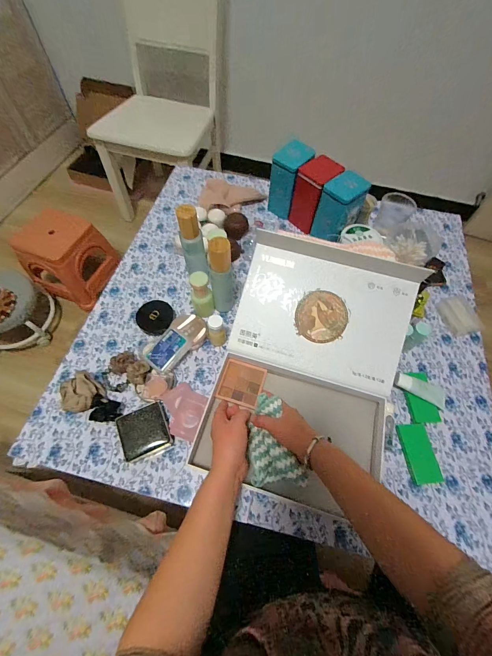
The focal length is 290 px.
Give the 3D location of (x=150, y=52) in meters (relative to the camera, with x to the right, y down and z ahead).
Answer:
(-0.398, -1.144, 1.204)

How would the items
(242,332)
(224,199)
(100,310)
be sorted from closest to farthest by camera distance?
(242,332) → (100,310) → (224,199)

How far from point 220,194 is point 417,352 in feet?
1.949

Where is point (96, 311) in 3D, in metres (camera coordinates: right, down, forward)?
(-0.304, -0.034, 0.591)

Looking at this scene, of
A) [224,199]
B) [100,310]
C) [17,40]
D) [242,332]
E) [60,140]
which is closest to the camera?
[242,332]

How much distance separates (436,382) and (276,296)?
1.138ft

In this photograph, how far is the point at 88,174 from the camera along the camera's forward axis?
174.8 cm

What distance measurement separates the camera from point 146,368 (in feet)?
1.670

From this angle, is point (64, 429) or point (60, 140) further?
point (60, 140)

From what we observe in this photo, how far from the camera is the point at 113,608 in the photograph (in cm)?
43.1

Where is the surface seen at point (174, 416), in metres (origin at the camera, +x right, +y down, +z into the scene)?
(-0.121, 0.149, 0.489)

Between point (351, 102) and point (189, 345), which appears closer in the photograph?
point (189, 345)

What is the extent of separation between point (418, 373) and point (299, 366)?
0.801 feet

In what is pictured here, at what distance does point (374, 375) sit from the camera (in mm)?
490

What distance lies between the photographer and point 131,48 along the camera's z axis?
4.086ft

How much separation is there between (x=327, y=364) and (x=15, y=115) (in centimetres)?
189.0

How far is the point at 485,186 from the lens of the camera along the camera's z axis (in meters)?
1.417

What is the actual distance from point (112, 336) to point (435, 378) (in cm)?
62.9

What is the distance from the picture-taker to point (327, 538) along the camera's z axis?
42.5cm

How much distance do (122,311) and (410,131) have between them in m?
1.574

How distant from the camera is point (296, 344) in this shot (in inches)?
19.80

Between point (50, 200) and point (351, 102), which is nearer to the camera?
point (351, 102)

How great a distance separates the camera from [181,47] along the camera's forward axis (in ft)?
3.826
